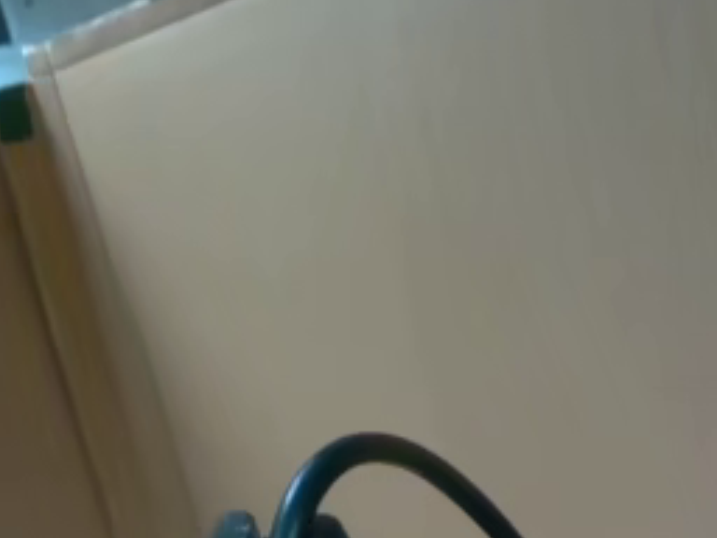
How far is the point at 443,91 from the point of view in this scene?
69.6 cm

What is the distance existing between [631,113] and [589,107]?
2.9 cm

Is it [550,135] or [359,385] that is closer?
[550,135]

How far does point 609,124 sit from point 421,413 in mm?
318

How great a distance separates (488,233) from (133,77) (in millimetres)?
441

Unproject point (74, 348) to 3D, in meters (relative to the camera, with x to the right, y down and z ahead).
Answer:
(-0.332, 0.093, 1.040)

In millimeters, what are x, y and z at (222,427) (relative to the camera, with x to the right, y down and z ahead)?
(-154, 177, 1022)

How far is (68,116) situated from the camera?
40.50 inches

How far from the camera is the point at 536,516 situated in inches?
30.13

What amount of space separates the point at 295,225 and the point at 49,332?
36.3cm

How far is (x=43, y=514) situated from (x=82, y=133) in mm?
431

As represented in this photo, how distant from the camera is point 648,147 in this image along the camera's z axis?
605 millimetres

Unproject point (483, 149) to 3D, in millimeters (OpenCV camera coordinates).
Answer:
(92, -90, 690)

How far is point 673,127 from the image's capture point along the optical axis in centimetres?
59.2

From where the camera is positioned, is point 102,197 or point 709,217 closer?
point 709,217

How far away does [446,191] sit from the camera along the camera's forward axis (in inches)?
28.46

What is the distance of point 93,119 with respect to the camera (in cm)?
100.0

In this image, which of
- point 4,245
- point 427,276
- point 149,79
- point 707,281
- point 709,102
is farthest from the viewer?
point 4,245

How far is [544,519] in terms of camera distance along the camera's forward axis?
2.492 feet

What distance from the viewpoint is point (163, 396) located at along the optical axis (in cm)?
108.1

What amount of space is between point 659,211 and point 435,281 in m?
0.20

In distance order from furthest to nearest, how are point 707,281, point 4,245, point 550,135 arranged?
point 4,245
point 550,135
point 707,281

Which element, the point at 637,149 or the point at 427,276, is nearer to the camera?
the point at 637,149
